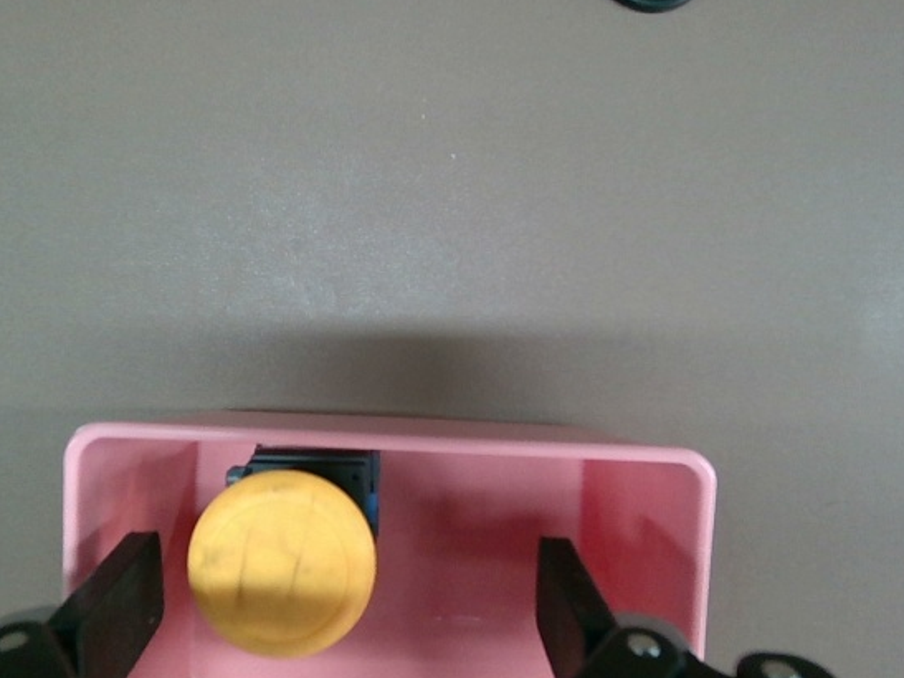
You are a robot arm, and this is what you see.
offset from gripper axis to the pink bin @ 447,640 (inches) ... right by 1.1; down by 2.0
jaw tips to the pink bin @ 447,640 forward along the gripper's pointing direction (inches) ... 1.6
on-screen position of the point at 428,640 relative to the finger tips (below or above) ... below
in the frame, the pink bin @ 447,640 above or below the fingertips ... below
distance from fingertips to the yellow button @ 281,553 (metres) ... 0.041
